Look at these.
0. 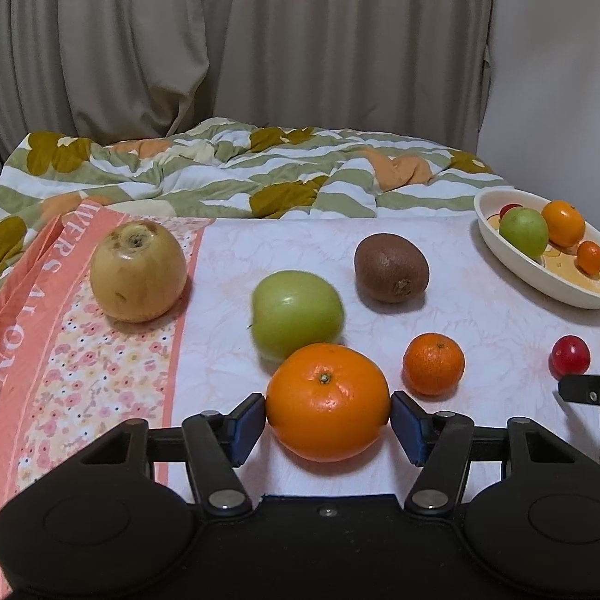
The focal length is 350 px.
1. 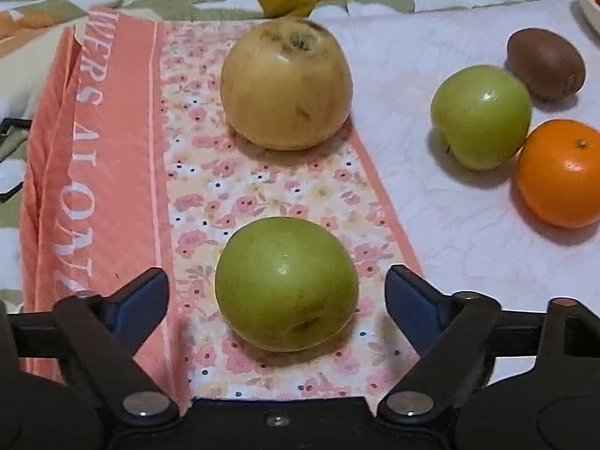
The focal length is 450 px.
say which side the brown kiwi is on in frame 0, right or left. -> Right
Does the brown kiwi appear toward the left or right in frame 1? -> Right
